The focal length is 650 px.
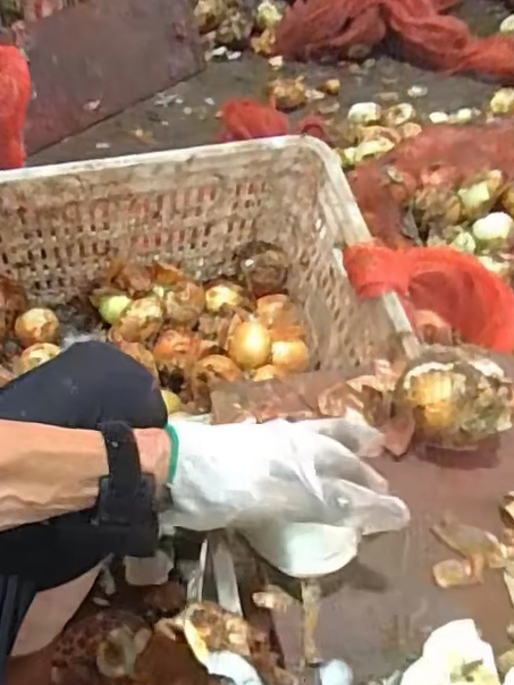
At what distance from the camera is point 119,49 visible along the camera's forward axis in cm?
149.9

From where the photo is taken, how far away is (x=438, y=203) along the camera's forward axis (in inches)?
44.32

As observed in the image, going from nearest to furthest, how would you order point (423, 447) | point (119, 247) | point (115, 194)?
point (423, 447) → point (115, 194) → point (119, 247)

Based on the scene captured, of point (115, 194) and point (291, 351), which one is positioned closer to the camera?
point (115, 194)

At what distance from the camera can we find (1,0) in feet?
4.587

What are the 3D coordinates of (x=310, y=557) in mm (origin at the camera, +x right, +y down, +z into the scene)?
(32, 148, 448)

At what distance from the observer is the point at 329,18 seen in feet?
5.732

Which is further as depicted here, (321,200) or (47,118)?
(47,118)

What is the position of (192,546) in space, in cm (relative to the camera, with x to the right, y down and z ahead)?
(-8.6, 25.3, 78.4)

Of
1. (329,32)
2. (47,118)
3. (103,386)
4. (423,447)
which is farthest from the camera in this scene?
(329,32)

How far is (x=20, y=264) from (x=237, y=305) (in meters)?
0.314

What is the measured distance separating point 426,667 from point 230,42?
1694 mm

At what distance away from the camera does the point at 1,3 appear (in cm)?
140.2

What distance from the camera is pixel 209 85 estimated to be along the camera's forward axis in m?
1.705

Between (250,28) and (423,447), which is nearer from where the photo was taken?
(423,447)

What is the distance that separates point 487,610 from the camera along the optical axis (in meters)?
0.485

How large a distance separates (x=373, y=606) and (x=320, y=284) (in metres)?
0.501

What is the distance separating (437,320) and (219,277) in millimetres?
331

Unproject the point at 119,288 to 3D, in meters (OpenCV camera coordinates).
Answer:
(-0.206, -0.076, 0.921)

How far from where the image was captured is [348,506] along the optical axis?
42.3 centimetres

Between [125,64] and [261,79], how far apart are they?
35.9 centimetres

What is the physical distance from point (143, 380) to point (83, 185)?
14.76 inches

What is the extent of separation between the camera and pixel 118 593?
2.453 feet
